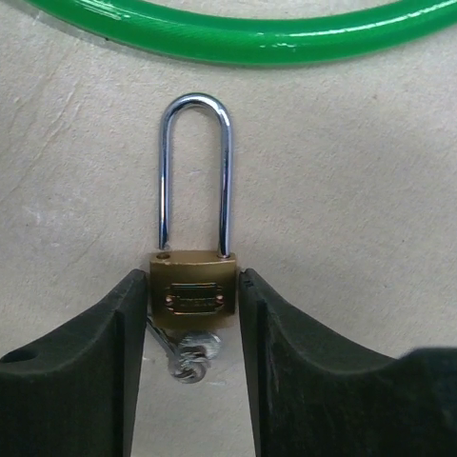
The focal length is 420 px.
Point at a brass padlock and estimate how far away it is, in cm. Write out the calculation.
Position in the image: (193, 275)
Opposite edges: (194, 93), (194, 328)
Apparent span = 328 - 93 = 235 px
Actual span ≈ 8.0 cm
Depth = focal length * actual span / apparent span = 420 * 8.0 / 235 = 14.3 cm
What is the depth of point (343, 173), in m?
0.142
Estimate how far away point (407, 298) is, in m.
0.157
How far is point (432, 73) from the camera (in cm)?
13.2
